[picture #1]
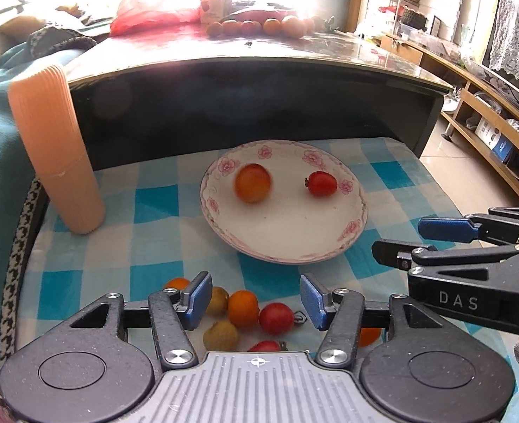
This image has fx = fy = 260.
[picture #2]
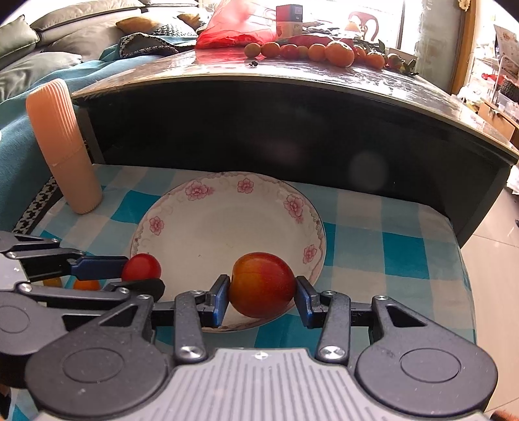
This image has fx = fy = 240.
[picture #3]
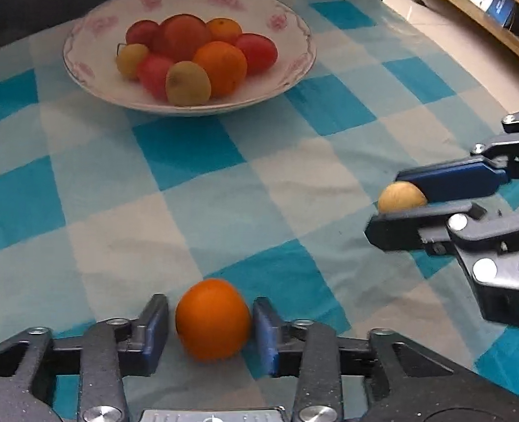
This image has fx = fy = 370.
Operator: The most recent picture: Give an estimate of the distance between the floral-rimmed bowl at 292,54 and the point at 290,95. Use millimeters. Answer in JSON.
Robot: {"estimate_mm": 30}
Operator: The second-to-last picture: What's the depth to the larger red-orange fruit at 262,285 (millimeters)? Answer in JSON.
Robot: {"estimate_mm": 120}
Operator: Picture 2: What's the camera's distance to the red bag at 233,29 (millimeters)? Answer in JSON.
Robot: {"estimate_mm": 482}
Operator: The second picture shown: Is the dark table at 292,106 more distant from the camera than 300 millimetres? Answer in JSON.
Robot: {"estimate": false}
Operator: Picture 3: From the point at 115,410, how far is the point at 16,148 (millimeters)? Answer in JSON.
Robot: {"estimate_mm": 202}
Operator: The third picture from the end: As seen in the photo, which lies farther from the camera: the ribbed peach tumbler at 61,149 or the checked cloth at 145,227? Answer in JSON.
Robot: {"estimate": "checked cloth"}
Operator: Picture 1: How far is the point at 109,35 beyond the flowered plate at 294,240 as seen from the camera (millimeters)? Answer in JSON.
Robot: {"estimate_mm": 229}
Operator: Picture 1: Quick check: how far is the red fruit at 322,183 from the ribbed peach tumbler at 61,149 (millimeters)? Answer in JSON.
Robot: {"estimate_mm": 266}
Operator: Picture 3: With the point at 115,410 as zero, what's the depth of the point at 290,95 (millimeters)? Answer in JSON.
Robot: {"estimate_mm": 192}
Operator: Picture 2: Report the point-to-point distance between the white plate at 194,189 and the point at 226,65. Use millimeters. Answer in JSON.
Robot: {"estimate_mm": 154}
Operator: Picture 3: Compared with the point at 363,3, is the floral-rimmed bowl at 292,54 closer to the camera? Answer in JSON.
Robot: {"estimate": true}
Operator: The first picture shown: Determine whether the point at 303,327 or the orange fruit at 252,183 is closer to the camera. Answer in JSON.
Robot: {"estimate": "point at 303,327"}
